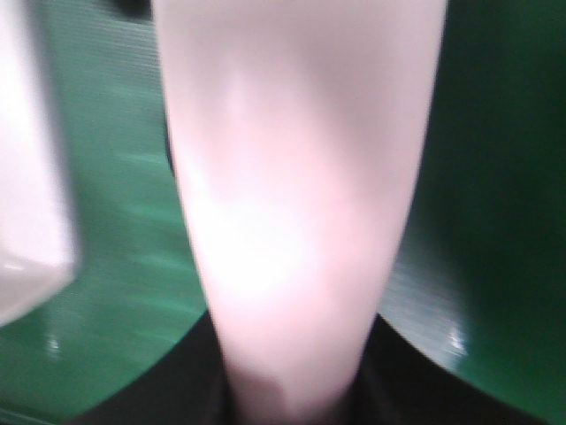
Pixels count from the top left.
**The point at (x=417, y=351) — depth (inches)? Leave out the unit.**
3.5

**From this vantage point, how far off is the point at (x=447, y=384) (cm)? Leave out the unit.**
7.5

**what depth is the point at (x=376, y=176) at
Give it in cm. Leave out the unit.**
7.3

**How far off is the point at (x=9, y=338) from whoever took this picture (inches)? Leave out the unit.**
7.6

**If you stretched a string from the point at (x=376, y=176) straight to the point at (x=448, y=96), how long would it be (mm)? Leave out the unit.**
61

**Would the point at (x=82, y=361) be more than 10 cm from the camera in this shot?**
Yes

